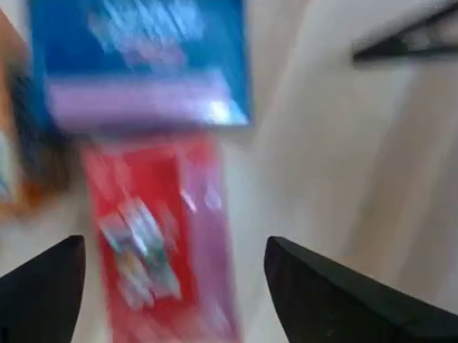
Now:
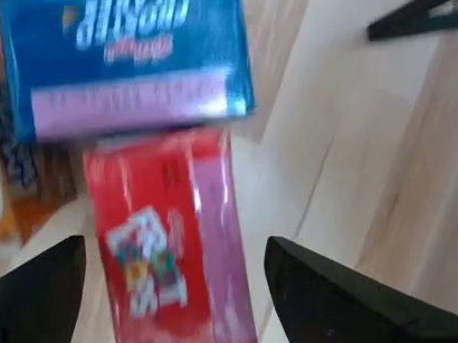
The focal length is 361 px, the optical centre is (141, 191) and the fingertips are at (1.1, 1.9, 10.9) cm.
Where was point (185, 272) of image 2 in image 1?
[178, 266]
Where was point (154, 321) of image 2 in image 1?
[146, 311]
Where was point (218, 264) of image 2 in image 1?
[207, 260]
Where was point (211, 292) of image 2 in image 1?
[201, 287]
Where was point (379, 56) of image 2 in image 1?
[362, 80]
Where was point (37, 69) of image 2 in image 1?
[59, 63]
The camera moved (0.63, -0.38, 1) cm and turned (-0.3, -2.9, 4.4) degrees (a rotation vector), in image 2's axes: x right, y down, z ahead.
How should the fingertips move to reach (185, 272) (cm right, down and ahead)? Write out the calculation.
Match in image 1: (178, 266)
Lens distortion: small
Without the rotation = (178, 266) rotated by (0.3, 2.9, -4.4) degrees = (202, 261)
Disparity in x = 202 − 185 = 17 px
Pixels from centre = 202 − 141 = 61 px
Depth = (focal length × move right − pixels from centre × move ahead) ÷ disparity = (361 × 0.63 − 61 × 1) ÷ 17 = (227.43 − 61) ÷ 17 = 166.43 ÷ 17 = 9.8 cm
Right of the camera = (x − centre x) × depth ÷ focal length = (185 − 141) × 9.8 ÷ 361 = 1.2 cm
Down from the camera = (y − centre y) × depth ÷ focal length = (272 − 191) × 9.8 ÷ 361 = 2.2 cm
From the fingertips = (right, down, depth) − fingertips = (1.2, 2.2, 9.8) − (1.1, 1.9, 10.9) = (0.1, 0.3, -1.1) cm
Between the fingers? yes
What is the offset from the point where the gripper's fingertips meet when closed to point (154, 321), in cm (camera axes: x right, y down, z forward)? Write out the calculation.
Match in image 1: (146, 311)
Lens distortion: small
Without the rotation = (146, 311) rotated by (0.3, 2.9, -4.4) degrees = (173, 308)
Disparity in x = 173 − 154 = 19 px
Pixels from centre = 173 − 141 = 32 px
Depth = (focal length × move right − pixels from centre × move ahead) ÷ disparity = (361 × 0.63 − 32 × 1) ÷ 19 = (227.43 − 32) ÷ 19 = 195.43 ÷ 19 = 10.3 cm
Right of the camera = (x − centre x) × depth ÷ focal length = (154 − 141) × 10.3 ÷ 361 = 0.4 cm
Down from the camera = (y − centre y) × depth ÷ focal length = (321 − 191) × 10.3 ÷ 361 = 3.7 cm
From the fingertips = (right, down, depth) − fingertips = (0.4, 3.7, 10.3) − (1.1, 1.9, 10.9) = (-0.7, 1.8, -0.6) cm
Between the fingers? maybe
